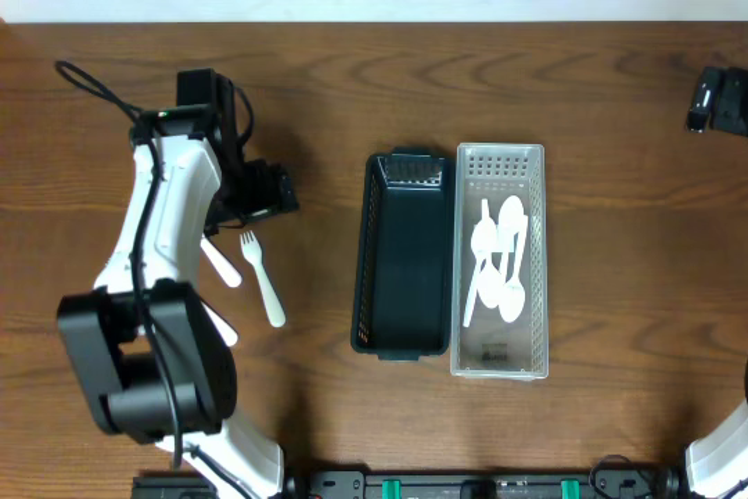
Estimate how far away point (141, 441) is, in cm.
49.7
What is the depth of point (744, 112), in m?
0.637
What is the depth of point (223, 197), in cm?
70.4
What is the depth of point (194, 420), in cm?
48.0
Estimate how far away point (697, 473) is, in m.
0.663
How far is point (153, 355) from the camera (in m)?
0.492
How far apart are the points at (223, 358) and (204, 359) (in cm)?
4.4
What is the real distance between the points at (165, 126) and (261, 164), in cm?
19.8
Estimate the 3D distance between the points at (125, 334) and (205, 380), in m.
0.084
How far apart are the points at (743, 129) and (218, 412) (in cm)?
56.4
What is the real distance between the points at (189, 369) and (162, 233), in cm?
11.1
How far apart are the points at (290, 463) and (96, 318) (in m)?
0.353
